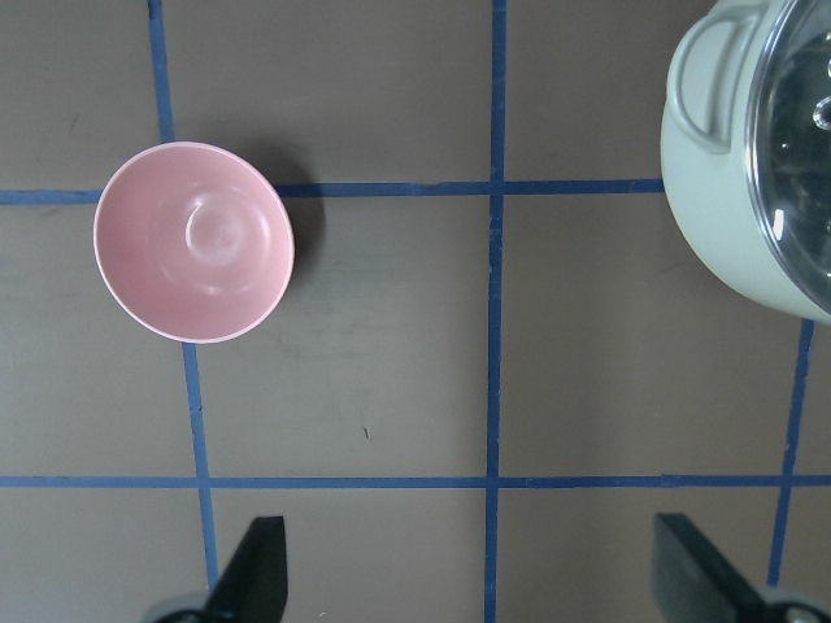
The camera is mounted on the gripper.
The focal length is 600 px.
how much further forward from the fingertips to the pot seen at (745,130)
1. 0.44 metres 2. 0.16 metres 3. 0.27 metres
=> 2.
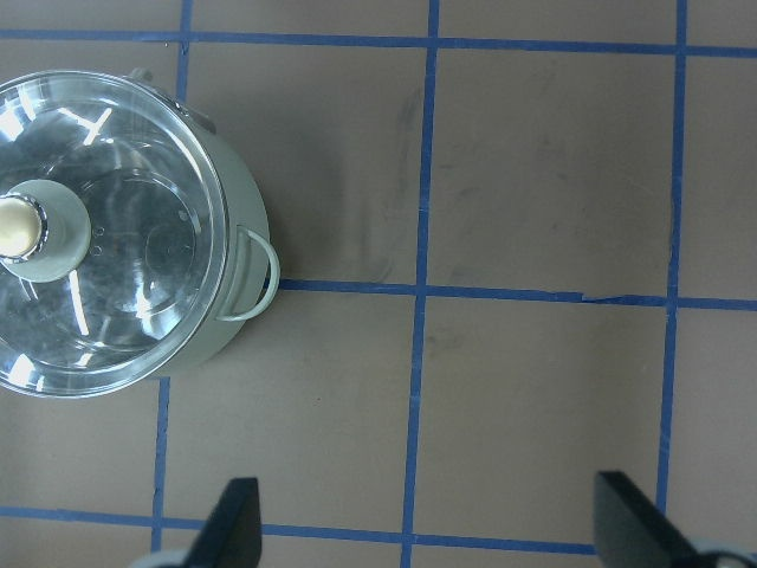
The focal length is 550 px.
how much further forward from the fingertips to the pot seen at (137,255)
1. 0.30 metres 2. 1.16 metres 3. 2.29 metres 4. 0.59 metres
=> 1.
